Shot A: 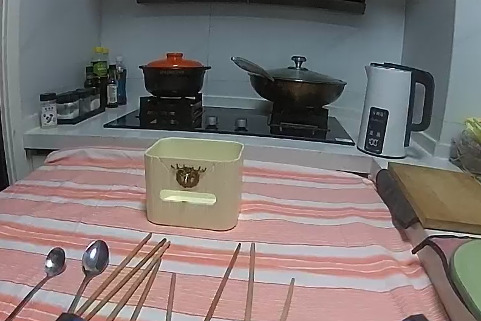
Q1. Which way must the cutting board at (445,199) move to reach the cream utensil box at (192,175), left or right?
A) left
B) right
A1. A

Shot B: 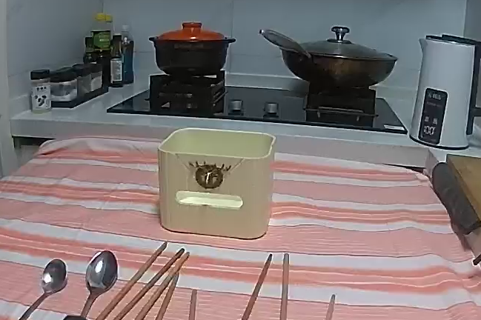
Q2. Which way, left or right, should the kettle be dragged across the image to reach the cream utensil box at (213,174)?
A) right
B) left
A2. B

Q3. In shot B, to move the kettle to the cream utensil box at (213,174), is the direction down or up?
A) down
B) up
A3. A

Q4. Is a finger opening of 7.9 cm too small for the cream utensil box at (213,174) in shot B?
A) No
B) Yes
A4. B

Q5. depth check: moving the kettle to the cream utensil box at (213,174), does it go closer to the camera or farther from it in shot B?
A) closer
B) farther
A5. A

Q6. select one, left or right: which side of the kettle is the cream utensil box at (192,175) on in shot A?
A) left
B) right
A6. A

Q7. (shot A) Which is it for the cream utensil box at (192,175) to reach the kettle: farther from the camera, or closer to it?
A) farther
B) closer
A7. A

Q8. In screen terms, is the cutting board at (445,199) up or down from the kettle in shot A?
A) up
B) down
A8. B

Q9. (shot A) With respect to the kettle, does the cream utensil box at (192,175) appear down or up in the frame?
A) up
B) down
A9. B

